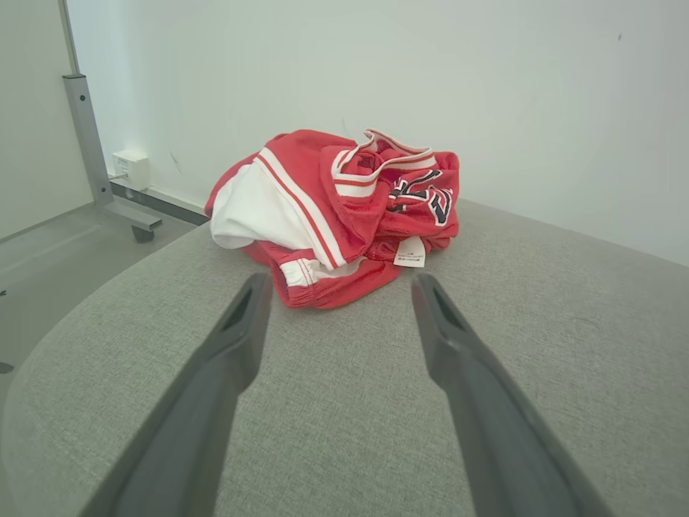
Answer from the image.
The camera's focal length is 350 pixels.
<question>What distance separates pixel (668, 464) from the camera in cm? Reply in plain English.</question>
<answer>Depth: 19.7 cm.</answer>
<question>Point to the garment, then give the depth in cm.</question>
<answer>(335, 205), 26.0 cm</answer>
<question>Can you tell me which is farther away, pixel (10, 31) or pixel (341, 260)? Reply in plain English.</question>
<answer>Pixel (10, 31) sits farther back.</answer>
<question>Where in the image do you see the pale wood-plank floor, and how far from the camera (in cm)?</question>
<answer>I can't answer that: there isn't a pale wood-plank floor in the photo.</answer>
